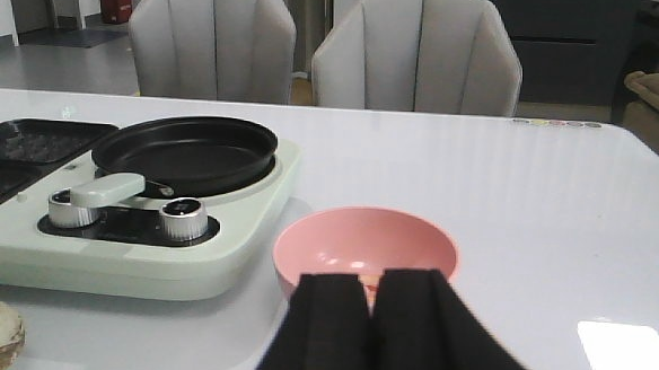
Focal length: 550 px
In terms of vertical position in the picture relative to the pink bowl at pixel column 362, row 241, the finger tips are further down.
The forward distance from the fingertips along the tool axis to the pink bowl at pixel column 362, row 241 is 11.5 inches.
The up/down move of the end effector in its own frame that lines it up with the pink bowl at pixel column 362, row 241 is 5.6 inches down.
